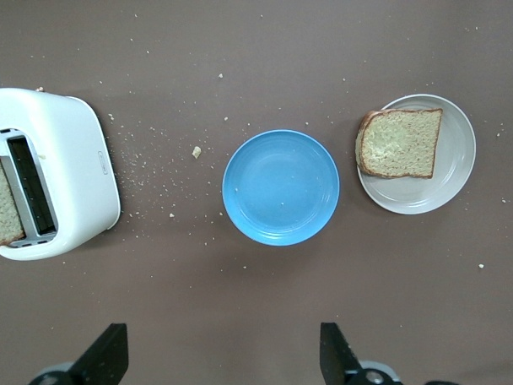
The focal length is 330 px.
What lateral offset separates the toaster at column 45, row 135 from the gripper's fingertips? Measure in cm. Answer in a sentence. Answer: The lateral offset of the toaster at column 45, row 135 from the gripper fingertips is 24.0 cm to the left.
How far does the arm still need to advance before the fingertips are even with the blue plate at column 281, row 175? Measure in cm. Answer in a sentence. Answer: The remaining forward travel before the fingers are even with the blue plate at column 281, row 175 is 40.9 cm.
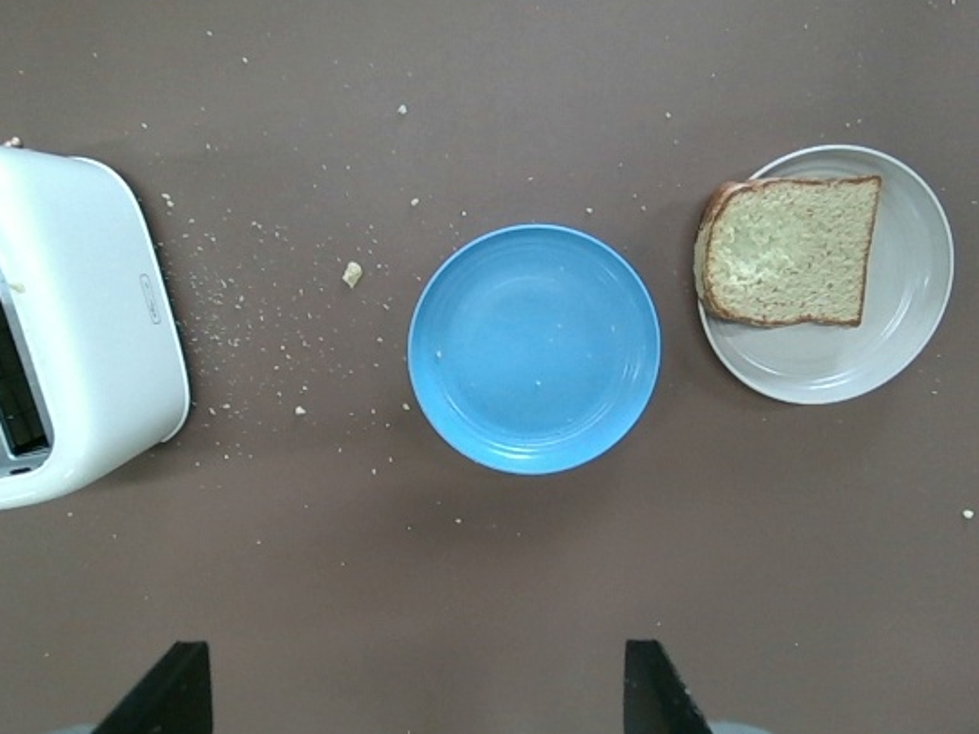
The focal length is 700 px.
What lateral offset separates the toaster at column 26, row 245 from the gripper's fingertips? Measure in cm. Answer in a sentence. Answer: The lateral offset of the toaster at column 26, row 245 from the gripper fingertips is 24.4 cm to the left.
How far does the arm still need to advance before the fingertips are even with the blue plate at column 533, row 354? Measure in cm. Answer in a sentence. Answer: The remaining forward travel before the fingers are even with the blue plate at column 533, row 354 is 41.1 cm.
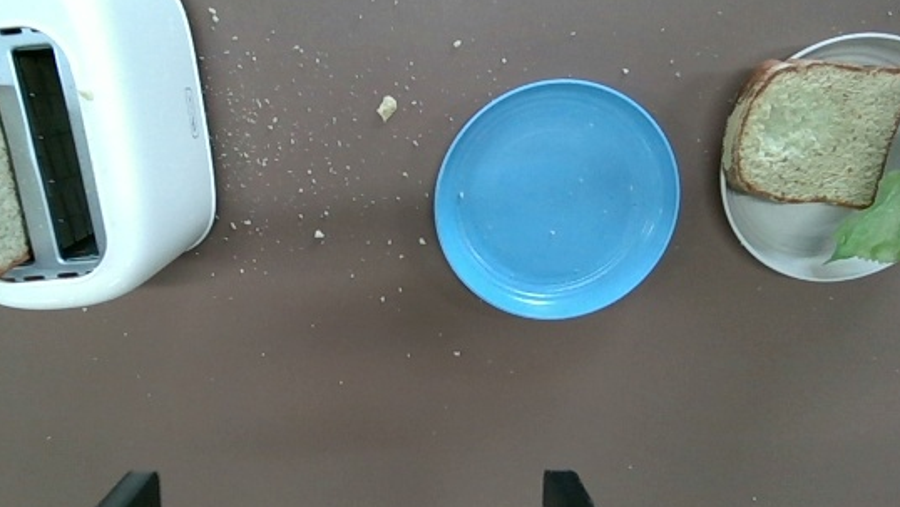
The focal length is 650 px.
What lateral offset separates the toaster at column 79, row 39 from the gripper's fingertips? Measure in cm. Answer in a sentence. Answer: The lateral offset of the toaster at column 79, row 39 from the gripper fingertips is 16.9 cm to the left.
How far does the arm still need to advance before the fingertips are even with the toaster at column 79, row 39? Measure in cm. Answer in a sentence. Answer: The remaining forward travel before the fingers are even with the toaster at column 79, row 39 is 21.5 cm.
